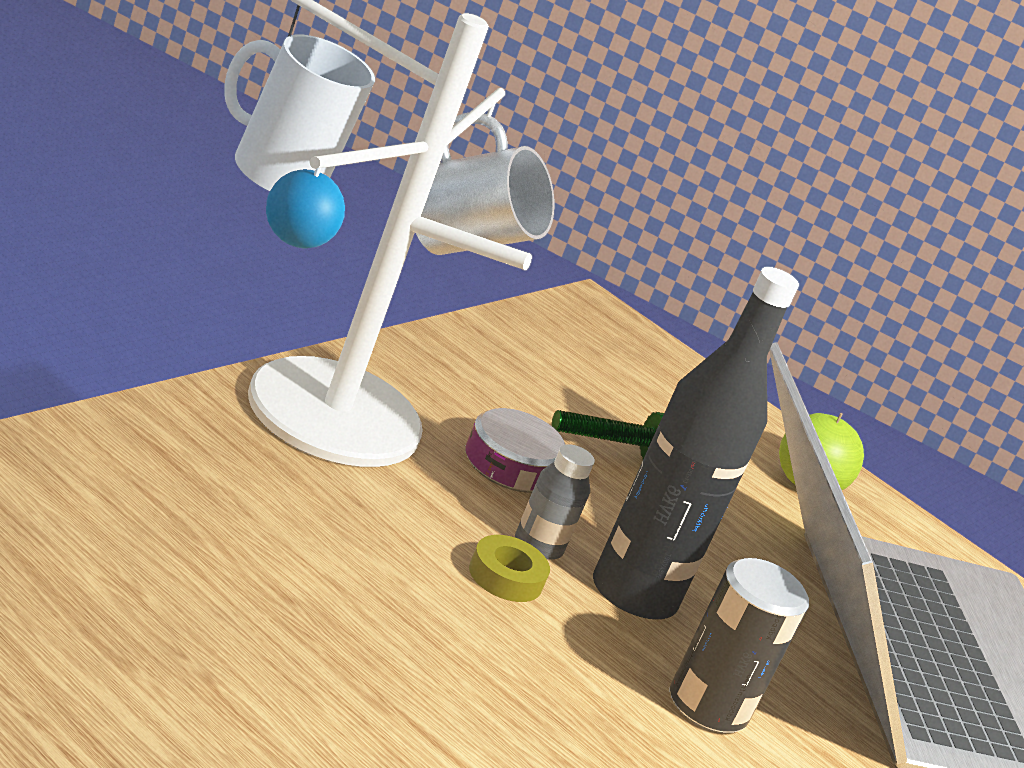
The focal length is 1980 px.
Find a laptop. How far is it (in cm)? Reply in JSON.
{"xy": [925, 622], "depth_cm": 171.4}
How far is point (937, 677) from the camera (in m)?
1.641
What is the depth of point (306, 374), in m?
1.710
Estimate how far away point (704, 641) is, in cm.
146.9
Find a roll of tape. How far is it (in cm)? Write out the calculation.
Pixel: (506, 578)
Edge pixels: (474, 553), (544, 583)
Size in the image = sqrt((544 - 474)^2 + (583 - 553)^2) = 76 px
Actual size ≈ 6.0 cm
Depth = focal length * actual size / size in the image = 1980 * 6.0 / 76 = 156.3 cm
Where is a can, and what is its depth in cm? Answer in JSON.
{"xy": [512, 447], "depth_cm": 168.1}
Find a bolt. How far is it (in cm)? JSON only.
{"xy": [608, 428], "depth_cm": 178.3}
